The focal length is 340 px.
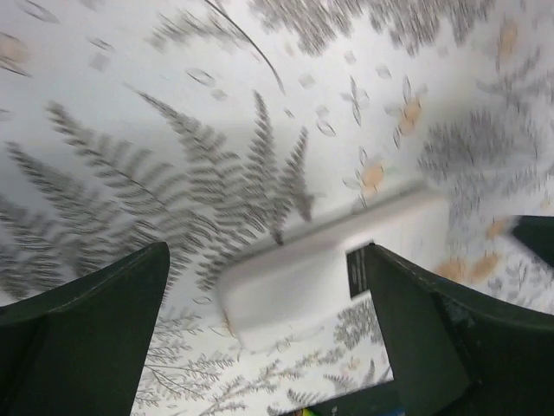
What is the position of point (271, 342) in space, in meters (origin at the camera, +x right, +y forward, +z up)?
(0.001, 0.183, -0.071)

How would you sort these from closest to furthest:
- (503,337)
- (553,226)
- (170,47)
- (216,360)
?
(503,337) → (170,47) → (553,226) → (216,360)

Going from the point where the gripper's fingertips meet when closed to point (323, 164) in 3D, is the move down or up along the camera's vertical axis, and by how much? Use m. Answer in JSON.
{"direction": "up", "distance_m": 0.040}

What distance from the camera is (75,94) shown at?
0.371ft

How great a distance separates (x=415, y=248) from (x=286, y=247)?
75mm

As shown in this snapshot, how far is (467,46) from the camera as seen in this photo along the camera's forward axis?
6.32 inches

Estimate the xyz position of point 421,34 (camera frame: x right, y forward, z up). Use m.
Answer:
(0.067, 0.149, 0.078)

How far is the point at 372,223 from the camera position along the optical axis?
17.5 centimetres

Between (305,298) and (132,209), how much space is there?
0.095m

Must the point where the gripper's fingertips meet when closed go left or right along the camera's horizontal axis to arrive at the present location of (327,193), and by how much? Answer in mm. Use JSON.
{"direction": "right", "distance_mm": 30}

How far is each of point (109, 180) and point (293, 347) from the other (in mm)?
158

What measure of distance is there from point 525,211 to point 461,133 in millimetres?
111

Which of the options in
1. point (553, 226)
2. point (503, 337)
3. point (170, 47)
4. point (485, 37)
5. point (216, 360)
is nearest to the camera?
point (503, 337)

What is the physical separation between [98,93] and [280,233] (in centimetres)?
10.1

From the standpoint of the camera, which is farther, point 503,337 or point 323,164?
point 323,164

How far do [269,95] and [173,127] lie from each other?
0.040 m

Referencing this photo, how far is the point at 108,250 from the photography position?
5.67 inches

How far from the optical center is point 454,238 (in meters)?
0.231

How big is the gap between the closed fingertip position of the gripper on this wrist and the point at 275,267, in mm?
14

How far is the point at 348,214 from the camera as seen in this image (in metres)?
0.184

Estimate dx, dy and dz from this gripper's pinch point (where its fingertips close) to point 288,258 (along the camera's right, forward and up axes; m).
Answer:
(0.010, 0.012, -0.005)

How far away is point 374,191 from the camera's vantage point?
183 mm

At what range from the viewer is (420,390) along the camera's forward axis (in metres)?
0.097

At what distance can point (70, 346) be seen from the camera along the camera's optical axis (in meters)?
0.078

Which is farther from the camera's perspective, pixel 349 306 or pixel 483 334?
pixel 349 306

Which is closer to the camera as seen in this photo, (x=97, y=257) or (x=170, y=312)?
(x=97, y=257)

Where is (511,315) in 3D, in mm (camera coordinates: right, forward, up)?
(53, 73, -23)
